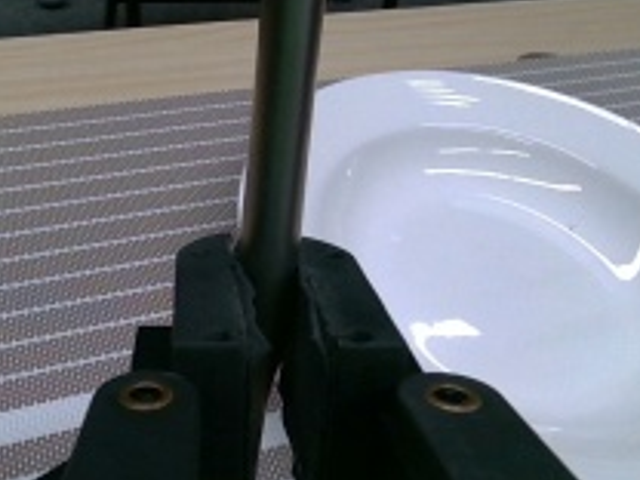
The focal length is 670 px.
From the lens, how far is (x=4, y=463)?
0.183 m

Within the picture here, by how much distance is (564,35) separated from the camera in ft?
1.490

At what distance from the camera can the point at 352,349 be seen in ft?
0.254

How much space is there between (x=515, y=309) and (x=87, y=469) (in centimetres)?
22.9

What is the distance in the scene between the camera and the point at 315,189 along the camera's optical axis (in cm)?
25.6

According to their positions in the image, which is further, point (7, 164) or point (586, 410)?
point (7, 164)

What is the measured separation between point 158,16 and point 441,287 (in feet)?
4.773

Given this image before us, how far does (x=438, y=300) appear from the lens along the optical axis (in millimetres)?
260

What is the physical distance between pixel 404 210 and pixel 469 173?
0.039 meters

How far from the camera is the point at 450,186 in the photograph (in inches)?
11.94

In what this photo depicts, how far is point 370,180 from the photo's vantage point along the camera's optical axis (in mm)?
283

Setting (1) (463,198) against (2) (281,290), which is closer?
(2) (281,290)

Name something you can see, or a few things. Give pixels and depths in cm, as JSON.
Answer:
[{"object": "knife", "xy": [284, 78], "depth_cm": 8.5}]

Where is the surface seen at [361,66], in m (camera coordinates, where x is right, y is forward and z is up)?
(0.021, 0.379, 0.095)

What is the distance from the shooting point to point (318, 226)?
24.6 cm

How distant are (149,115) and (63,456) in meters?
0.173

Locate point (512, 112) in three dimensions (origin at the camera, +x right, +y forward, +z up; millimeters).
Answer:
(83, 316, 56)

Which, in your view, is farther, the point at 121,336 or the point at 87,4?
the point at 87,4
